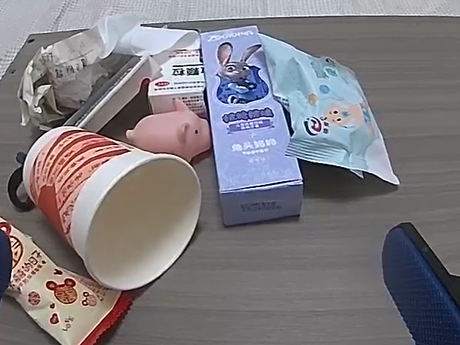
From the camera's view, does putting your hand on the left side of the light blue wipes pack and pushing move the light blue wipes pack toward the pink pig toy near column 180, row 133?
=> no
If I put my fingers on the left side of the pink pig toy, from the camera's view, are they between the pink pig toy and the light blue wipes pack?
=> no
